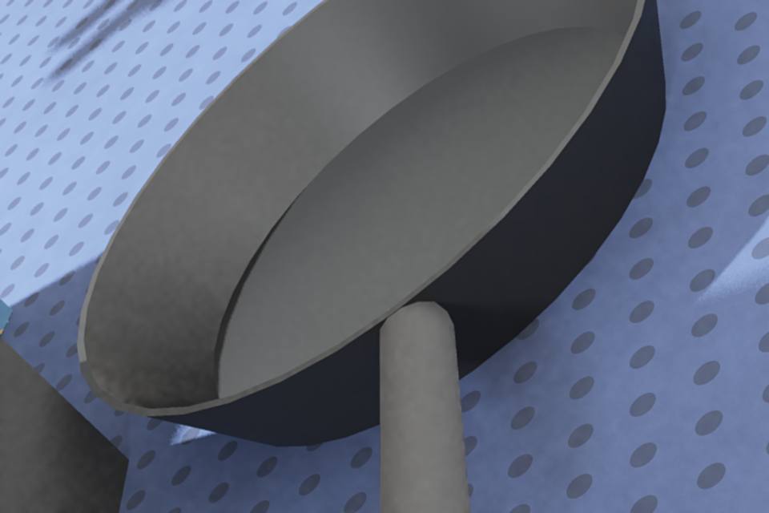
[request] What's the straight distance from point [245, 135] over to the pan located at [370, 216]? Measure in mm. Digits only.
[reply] 79
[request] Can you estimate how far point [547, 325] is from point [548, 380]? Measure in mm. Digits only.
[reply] 26
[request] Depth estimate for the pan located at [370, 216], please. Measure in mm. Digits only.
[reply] 795
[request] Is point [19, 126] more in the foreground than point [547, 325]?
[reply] No
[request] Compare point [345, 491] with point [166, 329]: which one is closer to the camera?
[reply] point [345, 491]
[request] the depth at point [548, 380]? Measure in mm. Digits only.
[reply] 654
